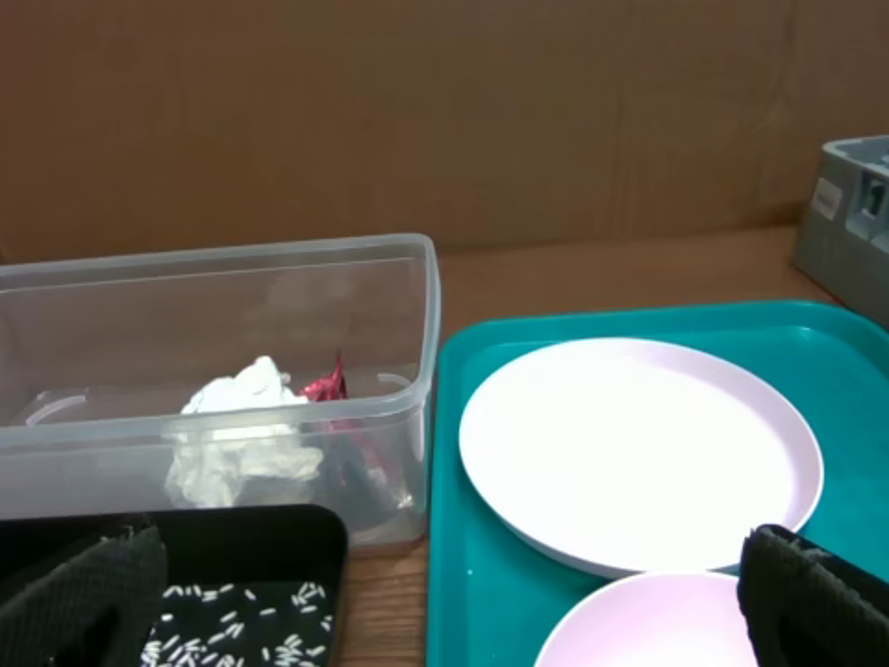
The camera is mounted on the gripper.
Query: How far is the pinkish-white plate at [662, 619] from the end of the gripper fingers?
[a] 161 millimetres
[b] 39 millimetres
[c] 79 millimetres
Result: [a] 161 millimetres
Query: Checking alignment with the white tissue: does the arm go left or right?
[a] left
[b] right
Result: [a] left
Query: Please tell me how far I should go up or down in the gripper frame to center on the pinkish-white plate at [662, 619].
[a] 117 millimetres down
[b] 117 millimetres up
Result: [a] 117 millimetres down
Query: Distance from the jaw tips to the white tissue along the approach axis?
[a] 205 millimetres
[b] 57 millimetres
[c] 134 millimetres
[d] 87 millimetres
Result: [c] 134 millimetres
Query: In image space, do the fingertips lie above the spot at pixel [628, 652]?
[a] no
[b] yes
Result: [b] yes
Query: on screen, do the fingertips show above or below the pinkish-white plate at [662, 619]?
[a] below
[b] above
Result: [b] above
